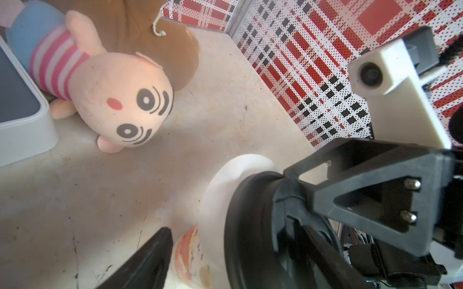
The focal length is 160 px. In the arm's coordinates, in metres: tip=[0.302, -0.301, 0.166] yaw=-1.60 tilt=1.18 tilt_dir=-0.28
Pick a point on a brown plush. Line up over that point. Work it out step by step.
Brown plush: pixel (123, 19)
Where the gripper would land: (234, 234)
Offset right in the picture ≈ -0.142 m
Offset up in the picture ≈ 0.242 m
Picture right, in the arm's axes = (cos(yaw), sin(yaw)) = (cos(-1.60), sin(-1.60)) = (-0.029, -1.000)
Picture up, in the arm's axes = (-sin(yaw), cos(yaw)) = (1.000, -0.029)
Move = offset right * picture right + offset up * picture up = -0.142 * (-0.029, -1.000) + 0.242 * (1.000, -0.029) = (0.246, 0.135) m
New position = tip + move = (0.302, -0.301) + (0.246, 0.135) = (0.548, -0.166) m
Distance to move = sqrt(0.246^2 + 0.135^2) = 0.281 m
Lined up before moving (within 0.02 m)? 0.281 >= 0.02, so no
